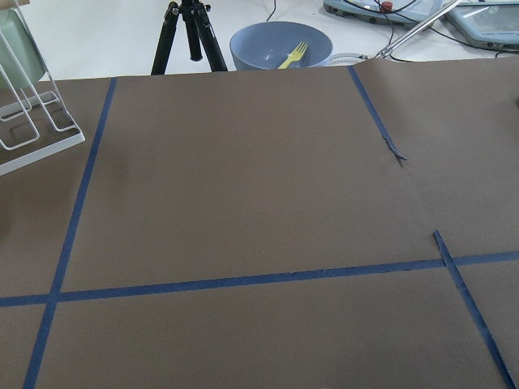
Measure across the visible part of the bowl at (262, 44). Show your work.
Actual size ≈ 19.4 cm
Edges: (230, 47), (332, 42)
Size in the image = sqrt((332 - 230)^2 + (47 - 42)^2) = 102 px
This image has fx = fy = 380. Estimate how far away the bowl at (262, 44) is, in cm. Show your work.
Distance = focal length * actual size / size in the image = 380 * 19.4 / 102 = 72.3 cm
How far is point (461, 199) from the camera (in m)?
0.45
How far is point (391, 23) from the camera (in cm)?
95.9
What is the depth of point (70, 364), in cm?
32.5
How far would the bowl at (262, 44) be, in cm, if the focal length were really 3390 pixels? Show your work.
Distance = focal length * actual size / size in the image = 3390 * 19.4 / 102 = 644.8 cm
